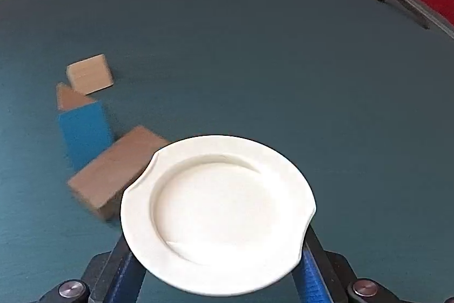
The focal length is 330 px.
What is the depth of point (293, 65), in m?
0.292
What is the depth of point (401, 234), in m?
0.173
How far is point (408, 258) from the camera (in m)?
0.161
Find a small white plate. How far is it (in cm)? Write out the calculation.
Position in the image: (217, 215)
Endpoints: (127, 187), (303, 242)
Span in the image = sqrt((303 - 127)**2 + (242 - 187)**2) = 184 px
Actual span ~ 6.2 cm
Distance = focal length * actual span / span in the image = 330 * 6.2 / 184 = 11.1 cm
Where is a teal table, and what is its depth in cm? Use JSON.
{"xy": [328, 82], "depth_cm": 27.8}
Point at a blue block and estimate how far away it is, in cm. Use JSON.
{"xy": [86, 131], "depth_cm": 19.5}
